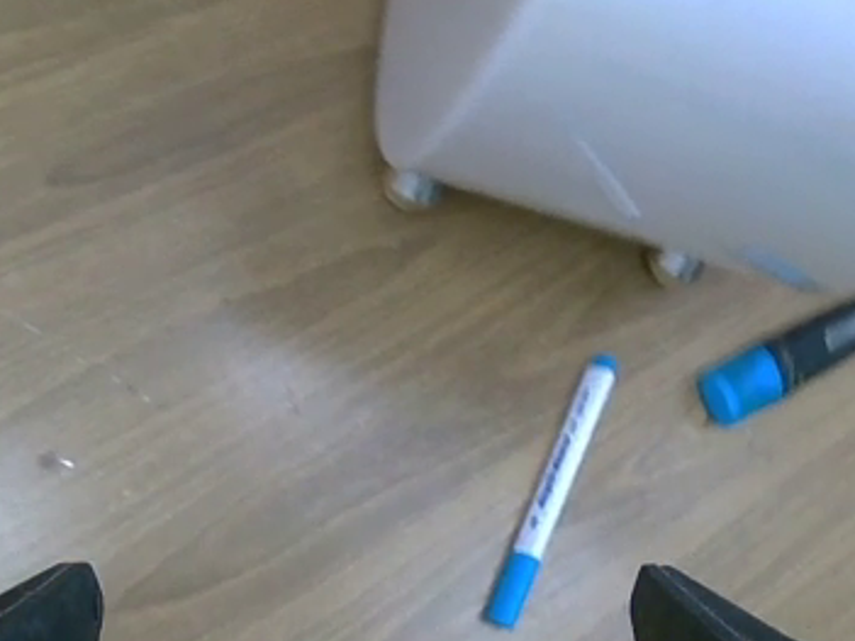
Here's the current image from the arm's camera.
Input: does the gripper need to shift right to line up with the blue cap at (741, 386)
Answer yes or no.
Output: yes
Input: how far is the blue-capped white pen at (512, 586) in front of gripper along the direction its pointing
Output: Roughly 127 mm.
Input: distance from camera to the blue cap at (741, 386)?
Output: Its depth is about 419 mm.
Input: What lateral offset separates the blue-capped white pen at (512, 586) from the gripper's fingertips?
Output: Looks like 50 mm right.
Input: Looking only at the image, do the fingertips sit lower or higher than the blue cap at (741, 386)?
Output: In the image, the fingertips appear lower than the blue cap at (741, 386).
